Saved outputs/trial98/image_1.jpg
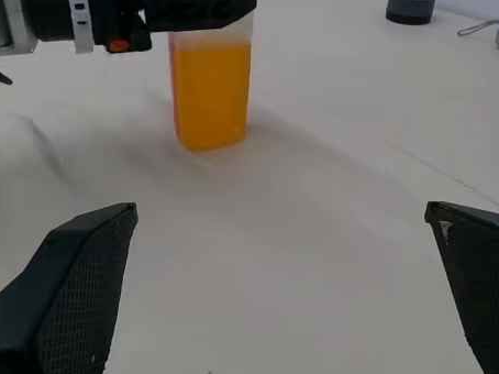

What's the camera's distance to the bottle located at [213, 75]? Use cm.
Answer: 33.0 cm
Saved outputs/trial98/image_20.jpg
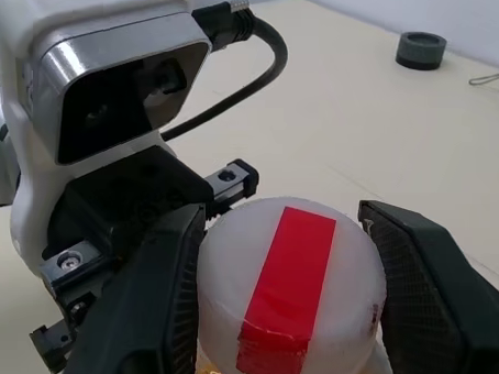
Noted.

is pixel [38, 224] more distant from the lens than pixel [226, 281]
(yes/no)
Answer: yes
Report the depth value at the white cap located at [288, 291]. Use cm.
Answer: 7.8 cm
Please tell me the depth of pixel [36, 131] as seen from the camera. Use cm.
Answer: 12.6 cm
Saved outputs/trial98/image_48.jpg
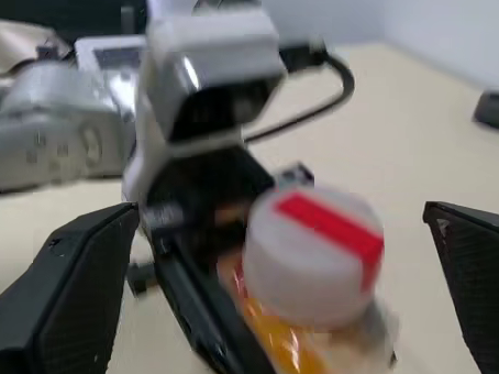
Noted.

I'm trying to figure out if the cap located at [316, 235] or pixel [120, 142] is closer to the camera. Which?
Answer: the cap located at [316, 235]
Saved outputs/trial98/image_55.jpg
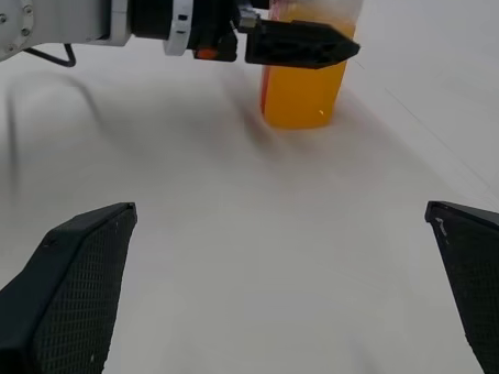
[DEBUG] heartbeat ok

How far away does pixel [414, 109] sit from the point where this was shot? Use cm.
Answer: 38.7 cm
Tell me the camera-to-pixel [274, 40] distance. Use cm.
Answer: 26.5 cm
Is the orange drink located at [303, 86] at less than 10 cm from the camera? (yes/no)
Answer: no
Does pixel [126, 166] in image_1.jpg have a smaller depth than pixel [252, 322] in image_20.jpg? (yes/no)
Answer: no
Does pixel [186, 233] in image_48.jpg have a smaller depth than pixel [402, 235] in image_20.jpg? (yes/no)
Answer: no
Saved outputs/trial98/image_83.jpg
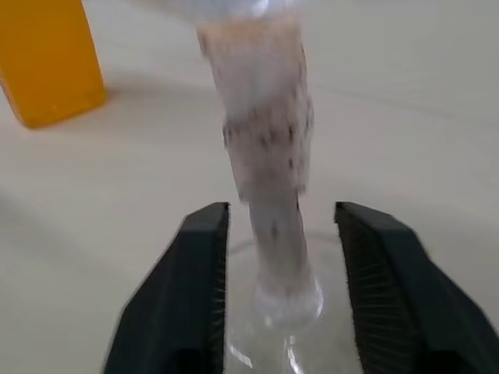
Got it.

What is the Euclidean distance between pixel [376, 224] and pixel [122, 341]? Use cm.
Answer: 5.0 cm
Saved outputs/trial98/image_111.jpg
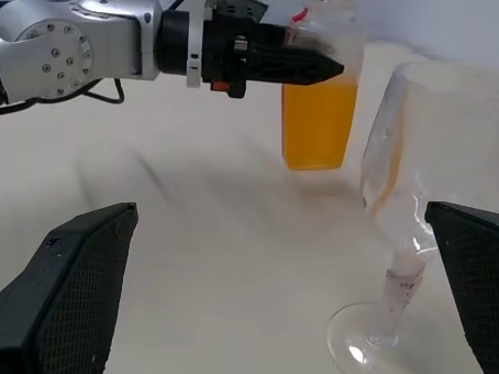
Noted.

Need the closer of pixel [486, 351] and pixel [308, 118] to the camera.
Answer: pixel [486, 351]
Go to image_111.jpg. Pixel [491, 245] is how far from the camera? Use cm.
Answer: 8.1 cm
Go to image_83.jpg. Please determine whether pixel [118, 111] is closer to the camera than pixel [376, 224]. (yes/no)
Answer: no
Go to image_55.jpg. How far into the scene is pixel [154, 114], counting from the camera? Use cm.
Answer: 34.4 cm
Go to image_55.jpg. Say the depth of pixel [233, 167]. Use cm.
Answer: 30.9 cm
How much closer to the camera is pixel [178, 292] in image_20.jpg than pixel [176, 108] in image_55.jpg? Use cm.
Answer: 28.7 cm
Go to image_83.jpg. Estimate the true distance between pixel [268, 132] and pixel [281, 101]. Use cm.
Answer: 0.6 cm
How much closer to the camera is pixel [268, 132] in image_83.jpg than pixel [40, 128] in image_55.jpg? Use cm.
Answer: 24.2 cm
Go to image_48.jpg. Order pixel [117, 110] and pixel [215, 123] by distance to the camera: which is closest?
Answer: pixel [215, 123]
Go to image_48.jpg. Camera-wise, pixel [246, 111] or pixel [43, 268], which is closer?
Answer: pixel [43, 268]
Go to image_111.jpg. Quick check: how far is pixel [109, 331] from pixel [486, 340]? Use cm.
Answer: 7.0 cm
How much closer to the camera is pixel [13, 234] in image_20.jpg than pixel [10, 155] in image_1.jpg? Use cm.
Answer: 19.8 cm
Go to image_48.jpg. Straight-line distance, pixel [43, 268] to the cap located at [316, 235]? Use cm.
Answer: 8.4 cm
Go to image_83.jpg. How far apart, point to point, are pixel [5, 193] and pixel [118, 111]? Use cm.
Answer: 9.8 cm
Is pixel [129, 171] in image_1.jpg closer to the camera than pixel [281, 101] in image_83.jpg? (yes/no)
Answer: no
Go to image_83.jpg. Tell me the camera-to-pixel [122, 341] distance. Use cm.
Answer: 6.2 cm
